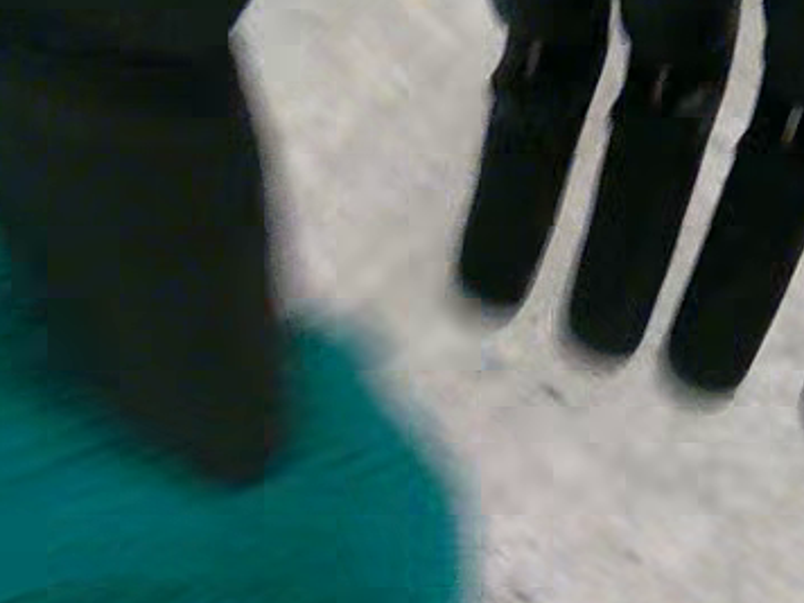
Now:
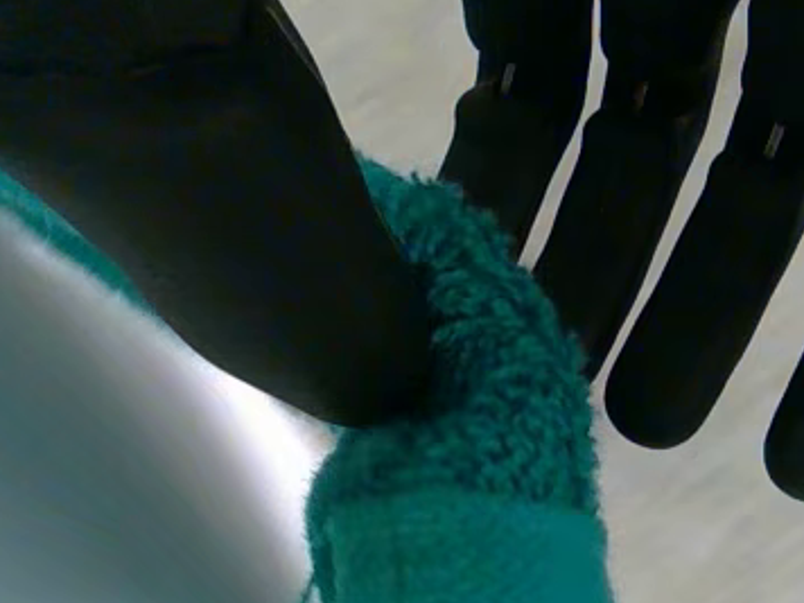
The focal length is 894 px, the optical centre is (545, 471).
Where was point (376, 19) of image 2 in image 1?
out of view
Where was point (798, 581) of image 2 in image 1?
[799, 586]
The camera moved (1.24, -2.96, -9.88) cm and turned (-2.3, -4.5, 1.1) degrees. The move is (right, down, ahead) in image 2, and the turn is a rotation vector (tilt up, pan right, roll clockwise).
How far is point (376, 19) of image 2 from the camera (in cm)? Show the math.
Match in image 1: out of view, so can't triangulate
Depth ≈ 66.8 cm
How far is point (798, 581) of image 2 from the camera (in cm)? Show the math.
Match in image 1: (799, 586)
Lens distortion: small
Without the rotation = (799, 586) rotated by (2.3, 4.5, -1.1) degrees = (877, 547)
Disparity in x = 877 − 798 = 79 px
Pixels from centre = 877 − 545 = 332 px
Depth = (focal length × move right − pixels from centre × move ahead) / disparity = (894 × 1.24 − 332 × (-9.88)) / 79 = (1108.56 − (-3280.16)) / 79 = 4388.72 / 79 = 55.6 cm
